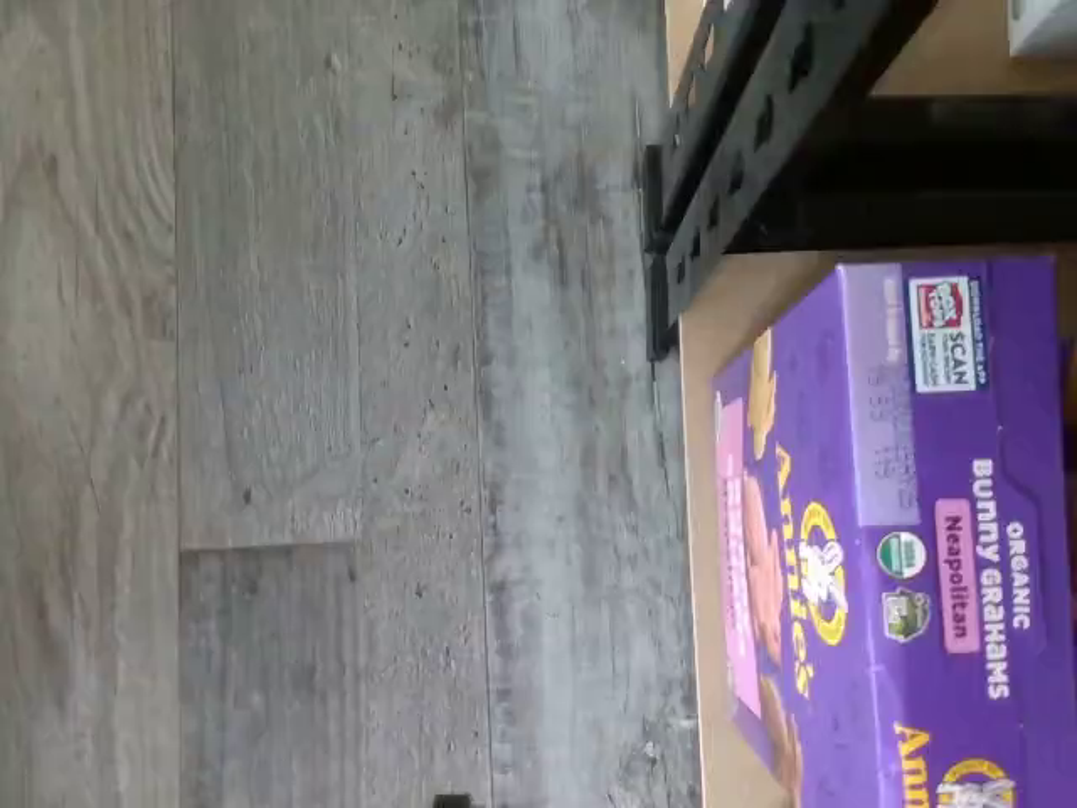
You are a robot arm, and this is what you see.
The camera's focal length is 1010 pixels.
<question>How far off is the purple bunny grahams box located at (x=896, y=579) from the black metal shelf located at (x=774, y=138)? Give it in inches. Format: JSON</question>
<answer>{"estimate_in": 4.5}</answer>
